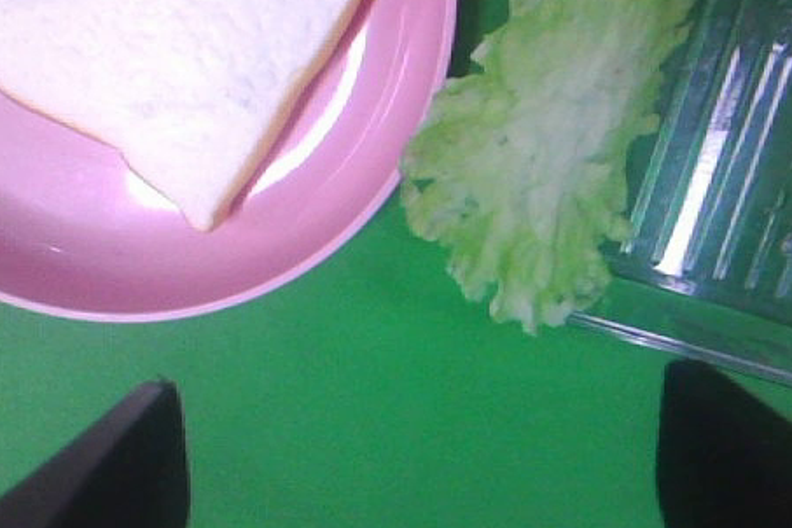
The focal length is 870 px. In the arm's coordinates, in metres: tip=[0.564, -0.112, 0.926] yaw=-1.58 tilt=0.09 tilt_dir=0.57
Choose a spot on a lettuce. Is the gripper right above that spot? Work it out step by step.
Lettuce: pixel (516, 156)
Going straight down, the gripper lands at: (420, 225)
Gap right in the picture ≈ 0.024 m
Gap up in the picture ≈ 0.014 m
Picture right, in the arm's axes = (cos(yaw), sin(yaw)) = (cos(-1.58), sin(-1.58)) = (-0.009, -1.000)
Picture up, in the arm's axes = (-sin(yaw), cos(yaw)) = (1.000, -0.009)
Move = gap right × picture right + gap up × picture up = 0.024 × (-0.009, -1.000) + 0.014 × (1.000, -0.009) = (0.014, -0.024) m
Target = tip + move = (0.564, -0.112) + (0.014, -0.024) = (0.578, -0.136) m
Distance to move = √(0.014² + (-0.024)²) = 0.028 m
Lined up (within 0.02 m)? 0.028 ≥ 0.02, so no
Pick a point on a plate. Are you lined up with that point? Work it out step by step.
Plate: pixel (14, 205)
Going straight down, the gripper lands at: (420, 225)
Gap right in the picture ≈ -0.133 m
Gap up in the picture ≈ -0.018 m (measured parallel to the ground, though from here the point appears above the landing spot)
Picture right, in the arm's axes = (cos(yaw), sin(yaw)) = (cos(-1.58), sin(-1.58)) = (-0.009, -1.000)
Picture up, in the arm's axes = (-sin(yaw), cos(yaw)) = (1.000, -0.009)
Move = gap right × picture right + gap up × picture up = -0.133 × (-0.009, -1.000) + (-0.018) × (1.000, -0.009) = (-0.017, 0.133) m
Target = tip + move = (0.564, -0.112) + (-0.017, 0.133) = (0.547, 0.021) m
Distance to move = √((-0.017)² + 0.133²) = 0.134 m
Lined up (within 0.02 m)? 0.134 ≥ 0.02, so no
